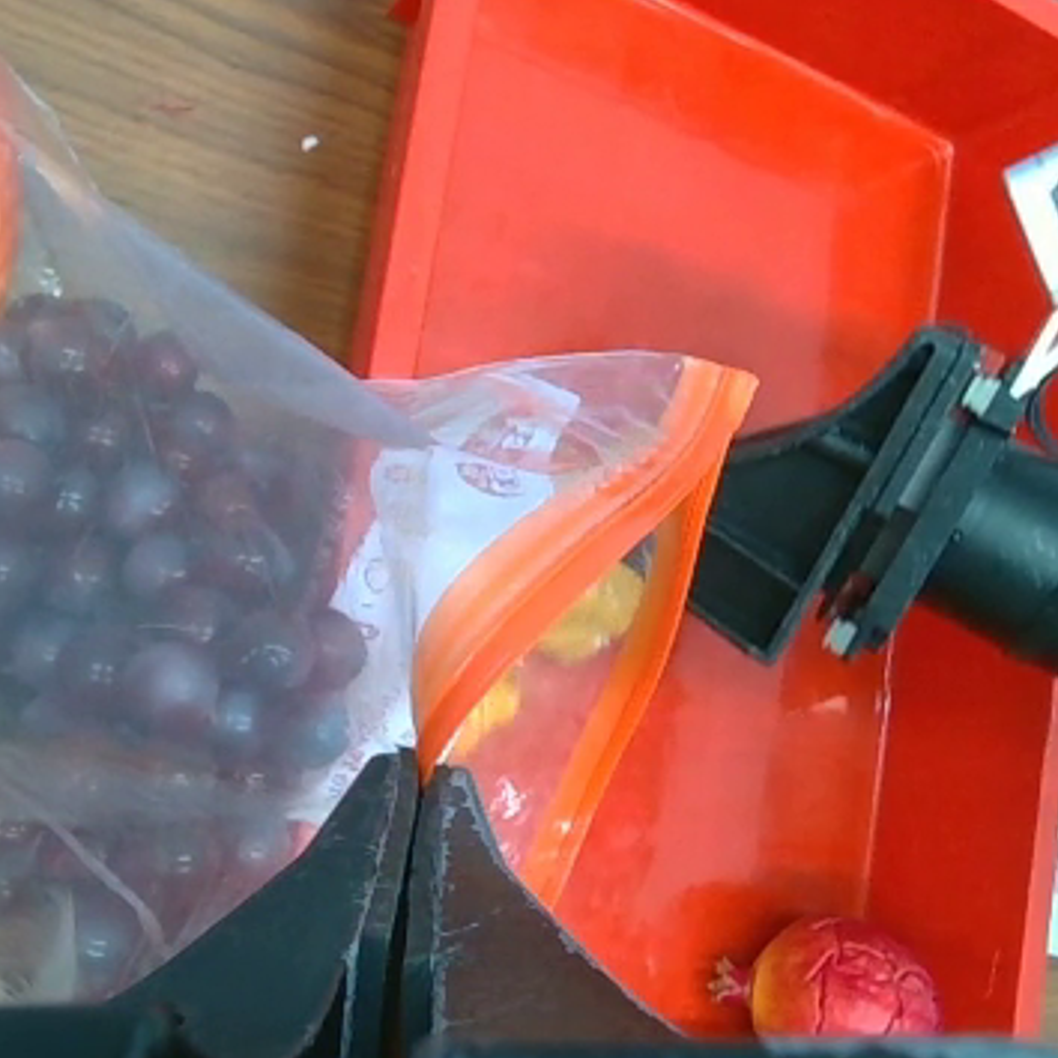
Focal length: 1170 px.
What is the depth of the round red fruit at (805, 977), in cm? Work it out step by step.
Physical size ≈ 7.8 cm
Edge pixels: (712, 980), (930, 975)
Size in the image = √((930 - 712)² + (980 - 975)²) = 218 px
Depth = focal length · physical size / size in the image = 1170 · 7.8 / 218 = 41.9 cm
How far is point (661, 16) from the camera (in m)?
0.45
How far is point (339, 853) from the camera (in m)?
0.11
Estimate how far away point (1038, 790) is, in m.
0.43
